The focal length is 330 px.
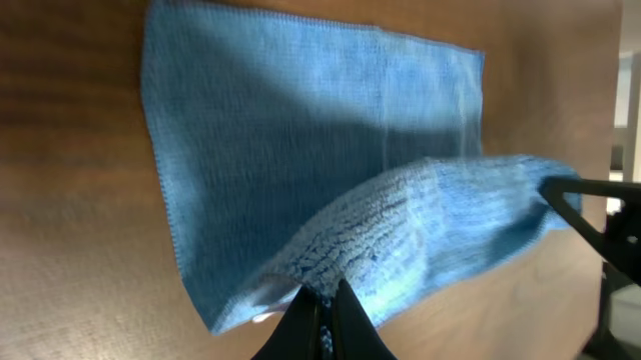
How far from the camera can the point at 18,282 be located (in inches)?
4.88

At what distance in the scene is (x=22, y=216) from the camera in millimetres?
123

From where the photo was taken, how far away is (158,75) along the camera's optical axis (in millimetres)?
147

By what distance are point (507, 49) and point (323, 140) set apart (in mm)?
275

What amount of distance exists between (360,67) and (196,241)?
0.151 m

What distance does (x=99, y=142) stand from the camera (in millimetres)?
136

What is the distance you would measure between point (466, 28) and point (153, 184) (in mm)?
296

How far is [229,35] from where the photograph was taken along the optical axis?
0.542 feet

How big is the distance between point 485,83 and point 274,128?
25.0 cm

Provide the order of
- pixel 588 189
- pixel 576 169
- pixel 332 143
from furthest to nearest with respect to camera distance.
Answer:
1. pixel 576 169
2. pixel 588 189
3. pixel 332 143

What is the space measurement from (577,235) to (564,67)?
317 millimetres

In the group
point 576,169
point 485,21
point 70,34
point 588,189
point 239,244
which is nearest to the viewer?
point 70,34

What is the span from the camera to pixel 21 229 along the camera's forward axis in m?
0.123

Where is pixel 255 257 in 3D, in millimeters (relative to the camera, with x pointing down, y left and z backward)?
(43, 38, -181)

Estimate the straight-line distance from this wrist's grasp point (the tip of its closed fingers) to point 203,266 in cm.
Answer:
9.4

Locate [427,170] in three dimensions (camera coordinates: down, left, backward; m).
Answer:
(-0.006, -0.064, -0.200)

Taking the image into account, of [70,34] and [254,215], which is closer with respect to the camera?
[70,34]

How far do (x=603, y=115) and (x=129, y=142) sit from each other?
80.4 cm

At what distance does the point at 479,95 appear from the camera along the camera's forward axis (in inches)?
12.61

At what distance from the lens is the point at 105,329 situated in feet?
0.470

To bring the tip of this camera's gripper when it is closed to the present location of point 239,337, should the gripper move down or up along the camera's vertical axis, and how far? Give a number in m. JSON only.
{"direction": "down", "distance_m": 0.056}

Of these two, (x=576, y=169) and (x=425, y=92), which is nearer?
(x=425, y=92)

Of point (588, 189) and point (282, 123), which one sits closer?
point (282, 123)

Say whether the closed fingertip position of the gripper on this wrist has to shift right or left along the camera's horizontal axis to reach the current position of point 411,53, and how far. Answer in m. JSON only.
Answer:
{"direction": "right", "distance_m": 0.069}

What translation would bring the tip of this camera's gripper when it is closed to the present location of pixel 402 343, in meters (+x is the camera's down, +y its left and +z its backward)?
(0.109, -0.070, -0.187)

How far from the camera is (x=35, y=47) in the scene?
0.121 metres

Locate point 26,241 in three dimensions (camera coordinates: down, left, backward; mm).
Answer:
(23, 115, -124)
